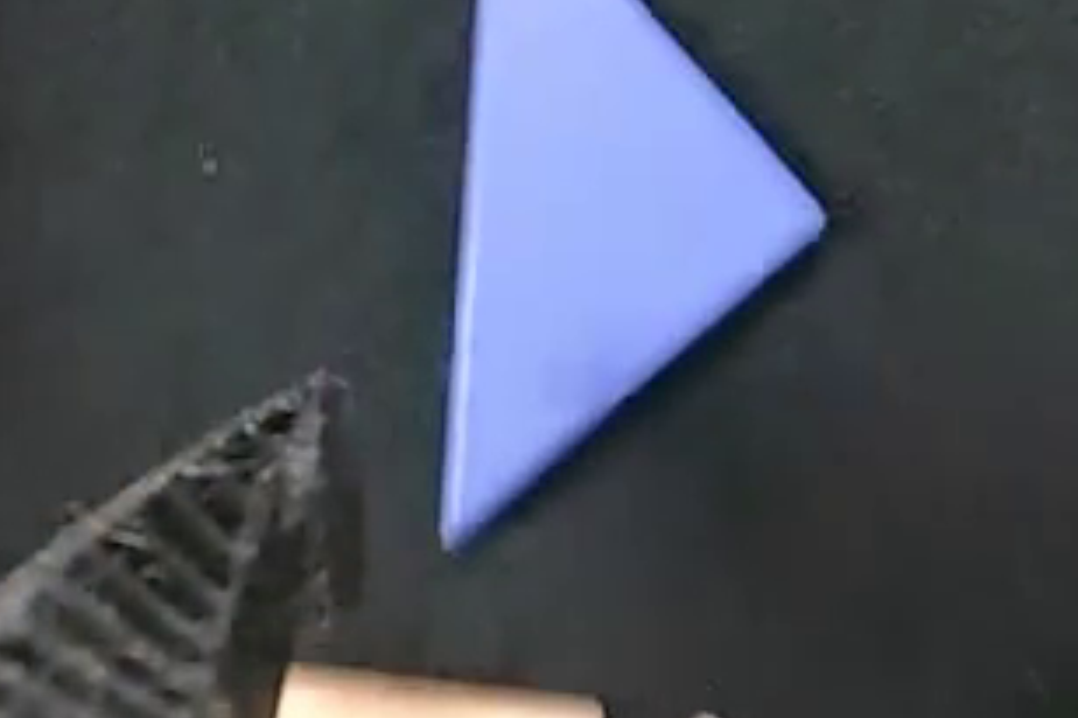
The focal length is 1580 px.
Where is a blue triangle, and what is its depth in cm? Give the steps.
Pixel: (589, 204)
Endpoints: (462, 196), (822, 221)
Size in pixels = √((822 − 462)² + (221 − 196)²) = 361 px
True size ≈ 3.7 cm
Depth = focal length × true size ÷ size in pixels = 1580 × 3.7 ÷ 361 = 16.2 cm
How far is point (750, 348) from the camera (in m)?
0.162
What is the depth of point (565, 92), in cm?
16.3
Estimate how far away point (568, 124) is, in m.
0.163
